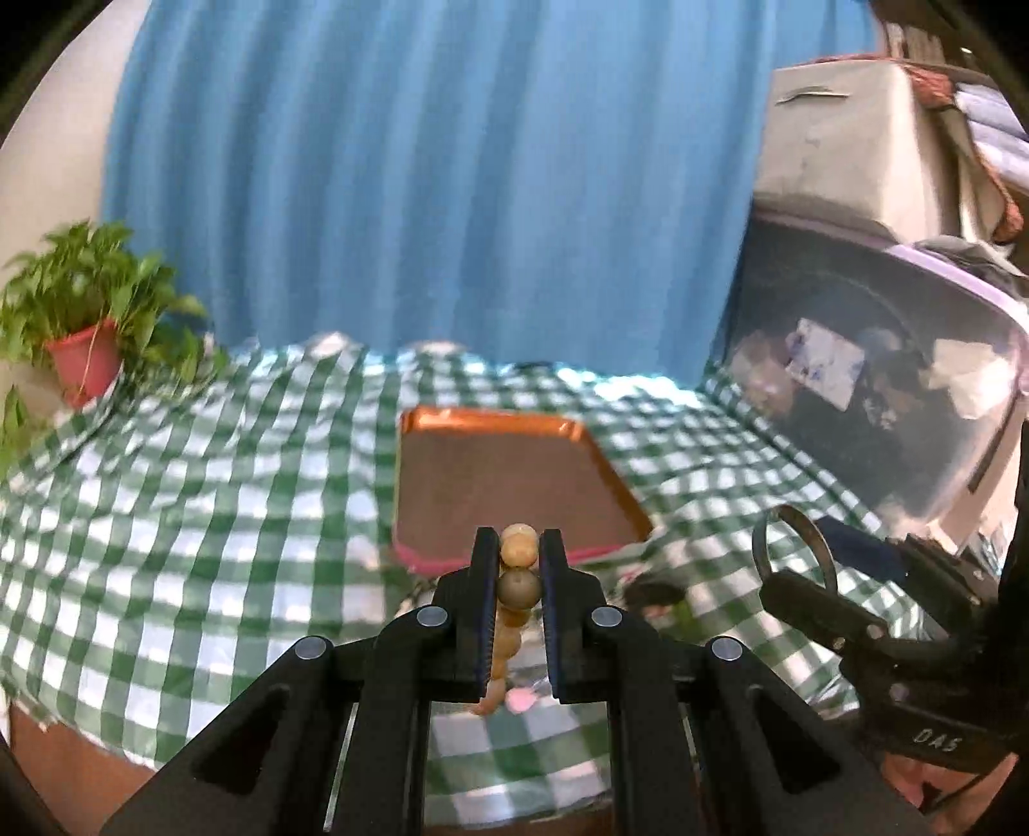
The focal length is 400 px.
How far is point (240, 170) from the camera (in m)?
0.405
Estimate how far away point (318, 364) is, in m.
0.553
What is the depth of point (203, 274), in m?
0.462
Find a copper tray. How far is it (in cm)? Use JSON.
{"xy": [473, 468], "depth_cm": 44.8}
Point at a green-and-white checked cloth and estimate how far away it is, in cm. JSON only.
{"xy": [262, 532], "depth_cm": 29.5}
